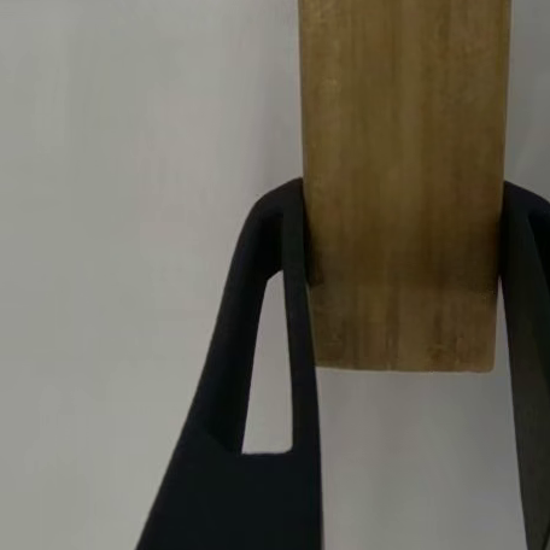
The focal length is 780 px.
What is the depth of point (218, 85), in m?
0.14
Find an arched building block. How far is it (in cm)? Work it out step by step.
Location: (404, 159)
Endpoints: (303, 170), (503, 170)
Apparent size = 503 - 303 = 200 px
True size ≈ 2.8 cm
Distance = focal length × true size / apparent size = 780 × 2.8 / 200 = 10.9 cm
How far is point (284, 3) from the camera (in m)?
0.14
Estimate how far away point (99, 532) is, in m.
0.18
